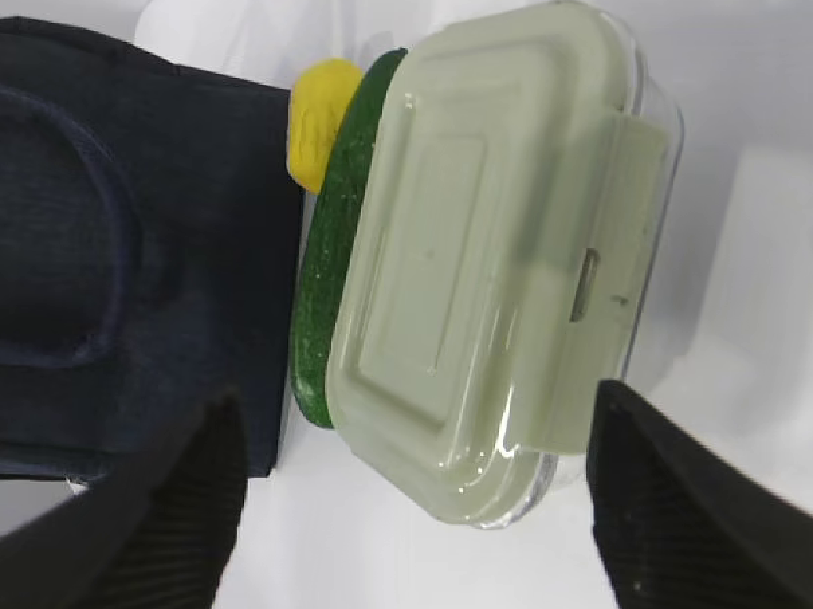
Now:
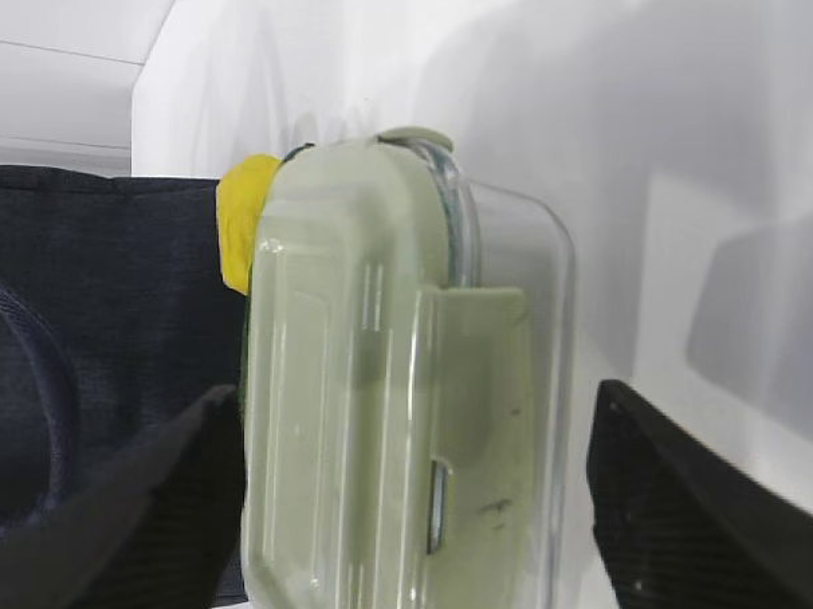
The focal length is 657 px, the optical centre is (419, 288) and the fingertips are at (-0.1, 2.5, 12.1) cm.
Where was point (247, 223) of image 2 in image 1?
[323, 117]
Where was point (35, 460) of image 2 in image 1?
[75, 307]
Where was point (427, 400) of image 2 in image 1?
[594, 199]
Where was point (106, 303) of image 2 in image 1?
[165, 174]
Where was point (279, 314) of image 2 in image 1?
[411, 159]
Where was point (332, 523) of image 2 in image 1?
[475, 307]
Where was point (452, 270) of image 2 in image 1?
[624, 102]
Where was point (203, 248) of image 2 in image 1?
[259, 144]
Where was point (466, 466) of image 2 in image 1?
[608, 261]
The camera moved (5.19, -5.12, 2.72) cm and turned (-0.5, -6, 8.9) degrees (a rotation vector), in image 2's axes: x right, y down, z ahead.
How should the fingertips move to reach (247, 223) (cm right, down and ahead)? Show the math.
In image 1: (323, 117)
Lens distortion: small
With the camera's turn undone = (323, 117) rotated by (0.5, 6, -8.9) degrees = (367, 124)
Shift in x = 367 - 247 = 120 px
Pixels from centre = 367 - 419 = -52 px
Depth = (focal length * move right - pixels from centre * move ahead) / shift = (657 * 5.19 - (-52) * 2.72) / 120 = (3409.83 - (-141.44)) / 120 = 3551.27 / 120 = 29.6 cm
Right of the camera = (x - centre x) * depth / focal length = (247 - 419) * 29.6 / 657 = -7.7 cm
Down from the camera = (y - centre y) * depth / focal length = (223 - 288) * 29.6 / 657 = -2.9 cm
From the fingertips = (right, down, depth) - fingertips = (-7.7, -2.9, 29.6) - (-0.1, 2.5, 12.1) = (-7.6, -5.4, 17.5) cm
Between the fingers? no
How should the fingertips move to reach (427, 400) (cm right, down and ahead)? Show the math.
In image 1: (594, 199)
Lens distortion: small
With the camera's turn undone = (594, 199) rotated by (0.5, 6, -8.9) degrees = (653, 158)
Shift in y = 158 - 400 = -242 px
Pixels from centre = 158 - 288 = -130 px
Depth = (focal length * move down - pixels from centre * move ahead) / shift = (657 * (-5.12) - (-130) * 2.72) / (-242) = (-3363.84 - (-353.6)) / (-242) = -3010.24 / (-242) = 12.4 cm
Right of the camera = (x - centre x) * depth / focal length = (427 - 419) * 12.4 / 657 = 0.2 cm
Down from the camera = (y - centre y) * depth / focal length = (400 - 288) * 12.4 / 657 = 2.1 cm
From the fingertips = (right, down, depth) - fingertips = (0.2, 2.1, 12.4) - (-0.1, 2.5, 12.1) = (0.3, -0.4, 0.3) cm
Between the fingers? yes
